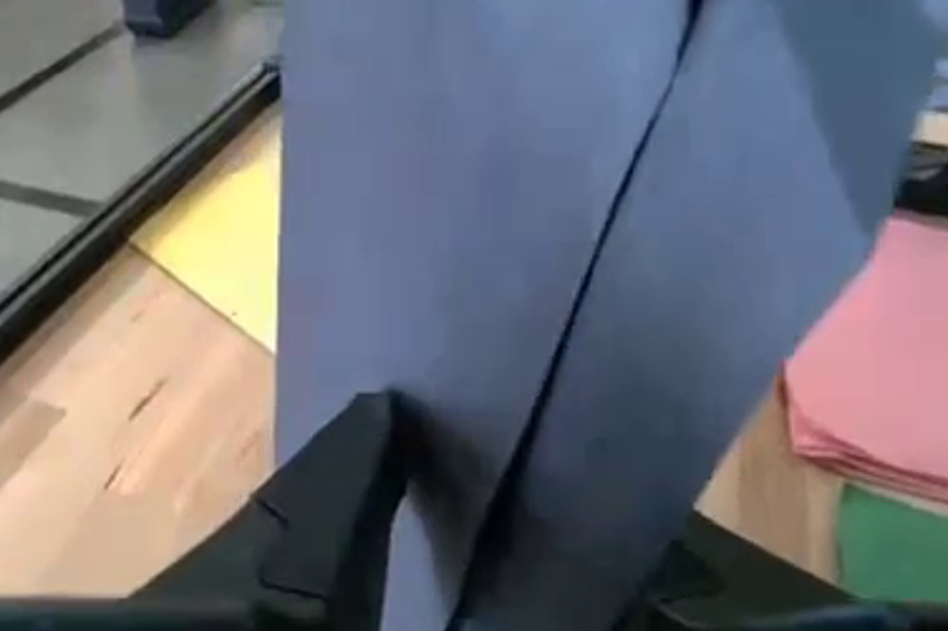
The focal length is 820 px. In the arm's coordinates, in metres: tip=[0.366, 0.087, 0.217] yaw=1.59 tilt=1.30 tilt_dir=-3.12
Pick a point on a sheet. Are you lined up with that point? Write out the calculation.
Sheet: pixel (553, 188)
Where the gripper would land if lowered vertically: (433, 436)
Offset right in the picture ≈ 0.008 m
Offset up in the picture ≈ -0.010 m, ignoring height (the point only appears above the landing spot because of the viewpoint)
Picture right, in the arm's axes = (cos(yaw), sin(yaw)) = (cos(1.59), sin(1.59)) = (-0.019, 1.000)
Picture up, in the arm's axes = (-sin(yaw), cos(yaw)) = (-1.000, -0.019)
Move = offset right × picture right + offset up × picture up = 0.008 × (-0.019, 1.000) + (-0.010) × (-1.000, -0.019) = (0.010, 0.008) m
Goal = tip + move = (0.366, 0.087) + (0.010, 0.008) = (0.376, 0.095) m
Distance to move = √(0.010² + 0.008²) = 0.013 m
Lined up (within 0.02 m)? 0.013 < 0.02, so yes
